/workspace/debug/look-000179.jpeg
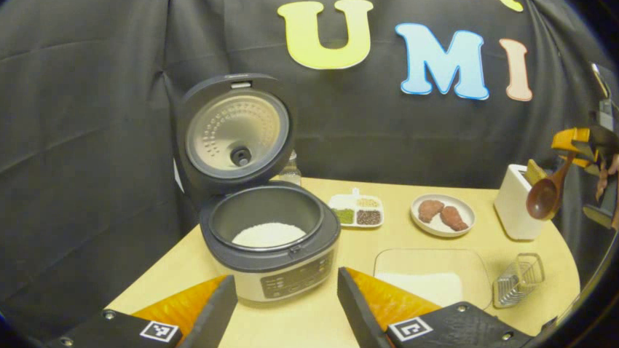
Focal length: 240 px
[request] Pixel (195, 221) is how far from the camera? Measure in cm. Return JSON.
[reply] {"estimate_cm": 105.1}
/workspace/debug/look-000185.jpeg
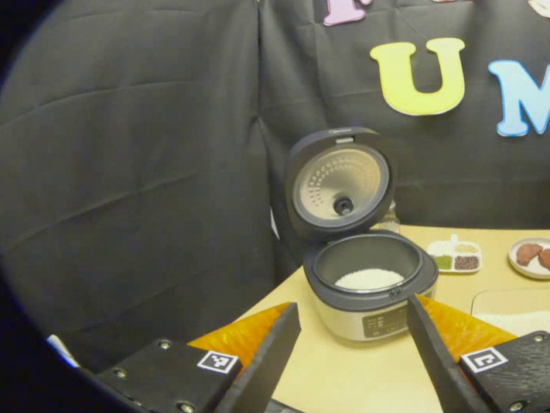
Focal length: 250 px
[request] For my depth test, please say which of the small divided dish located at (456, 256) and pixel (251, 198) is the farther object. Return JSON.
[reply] {"estimate": "pixel (251, 198)"}
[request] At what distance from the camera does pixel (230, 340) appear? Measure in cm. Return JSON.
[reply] {"estimate_cm": 10.5}
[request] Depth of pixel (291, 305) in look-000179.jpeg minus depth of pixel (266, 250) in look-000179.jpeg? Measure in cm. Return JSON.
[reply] {"estimate_cm": 6.3}
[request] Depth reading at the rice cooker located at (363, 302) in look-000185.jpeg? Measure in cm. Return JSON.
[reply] {"estimate_cm": 34.9}
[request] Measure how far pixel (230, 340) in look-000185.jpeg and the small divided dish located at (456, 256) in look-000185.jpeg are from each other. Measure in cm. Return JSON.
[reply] {"estimate_cm": 70.2}
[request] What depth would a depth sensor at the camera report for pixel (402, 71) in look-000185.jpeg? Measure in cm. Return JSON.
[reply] {"estimate_cm": 67.3}
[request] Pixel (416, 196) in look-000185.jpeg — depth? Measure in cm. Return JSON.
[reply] {"estimate_cm": 83.0}
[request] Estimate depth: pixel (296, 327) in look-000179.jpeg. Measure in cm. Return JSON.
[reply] {"estimate_cm": 33.1}
